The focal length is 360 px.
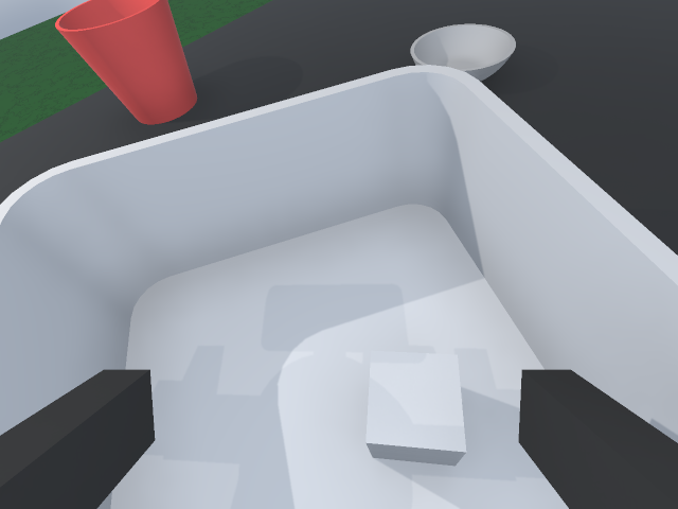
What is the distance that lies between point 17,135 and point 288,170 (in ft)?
1.174

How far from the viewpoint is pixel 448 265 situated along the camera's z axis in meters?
0.192

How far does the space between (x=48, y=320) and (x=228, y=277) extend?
0.277 ft

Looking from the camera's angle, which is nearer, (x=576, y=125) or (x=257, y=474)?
(x=257, y=474)

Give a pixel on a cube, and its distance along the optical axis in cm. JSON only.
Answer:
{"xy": [415, 408], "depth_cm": 12.2}

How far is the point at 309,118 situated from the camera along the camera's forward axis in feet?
0.534

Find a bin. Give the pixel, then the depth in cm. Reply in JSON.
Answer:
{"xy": [325, 278], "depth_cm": 19.8}

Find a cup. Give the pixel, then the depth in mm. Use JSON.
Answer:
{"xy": [134, 54], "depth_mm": 280}

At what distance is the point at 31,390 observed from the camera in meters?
0.127

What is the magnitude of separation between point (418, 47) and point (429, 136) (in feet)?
0.574

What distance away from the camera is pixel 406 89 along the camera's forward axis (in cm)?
16.4

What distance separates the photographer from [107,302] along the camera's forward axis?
0.184 m

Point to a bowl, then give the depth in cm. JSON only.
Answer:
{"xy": [465, 49], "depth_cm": 31.7}

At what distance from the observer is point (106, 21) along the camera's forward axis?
0.318m

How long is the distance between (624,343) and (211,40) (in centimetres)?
50.0

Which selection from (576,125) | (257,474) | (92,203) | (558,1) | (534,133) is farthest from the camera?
(558,1)

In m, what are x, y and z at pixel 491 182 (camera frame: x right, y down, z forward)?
(0.063, -0.030, 0.150)

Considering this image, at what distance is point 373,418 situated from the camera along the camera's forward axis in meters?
0.122

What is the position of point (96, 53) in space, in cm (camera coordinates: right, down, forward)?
(-18.6, -15.4, 27.5)

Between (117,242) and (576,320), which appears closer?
(576,320)

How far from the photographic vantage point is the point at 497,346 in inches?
6.38
